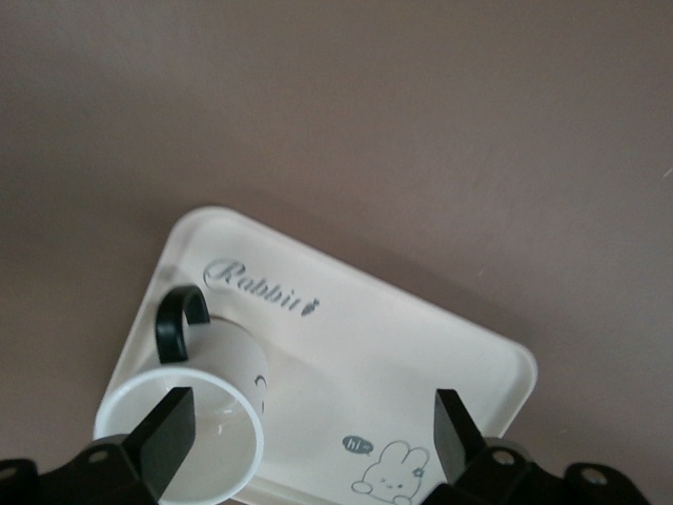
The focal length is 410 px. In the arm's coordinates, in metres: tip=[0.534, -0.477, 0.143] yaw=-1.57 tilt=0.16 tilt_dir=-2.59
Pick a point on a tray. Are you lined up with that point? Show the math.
Tray: pixel (361, 352)
Spot straight below the gripper: (309, 297)
Error right in the image ≈ 0.039 m
Error up in the image ≈ -0.048 m
Image right, in the arm's axes = (cos(yaw), sin(yaw)) = (cos(-1.57), sin(-1.57)) = (0.001, -1.000)
Image up, in the arm's axes = (-sin(yaw), cos(yaw)) = (1.000, 0.001)
Move = error right × image right + error up × image up = 0.039 × (0.001, -1.000) + (-0.048) × (1.000, 0.001) = (-0.048, -0.039) m
Target = tip + move = (0.534, -0.477) + (-0.048, -0.039) = (0.486, -0.516) m
Length of the move = √((-0.048)² + (-0.039)²) = 0.062 m
Lined up (within 0.02 m)? 0.062 ≥ 0.02, so no
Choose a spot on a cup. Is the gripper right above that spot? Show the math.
Cup: pixel (208, 357)
Spot straight below the gripper: (309, 297)
Error right in the image ≈ -0.061 m
Error up in the image ≈ -0.014 m
Image right, in the arm's axes = (cos(yaw), sin(yaw)) = (cos(-1.57), sin(-1.57)) = (0.001, -1.000)
Image up, in the arm's axes = (-sin(yaw), cos(yaw)) = (1.000, 0.001)
Move = error right × image right + error up × image up = -0.061 × (0.001, -1.000) + (-0.014) × (1.000, 0.001) = (-0.014, 0.061) m
Target = tip + move = (0.534, -0.477) + (-0.014, 0.061) = (0.520, -0.416) m
Length of the move = √((-0.014)² + 0.061²) = 0.063 m
Lined up (within 0.02 m)? 0.063 ≥ 0.02, so no
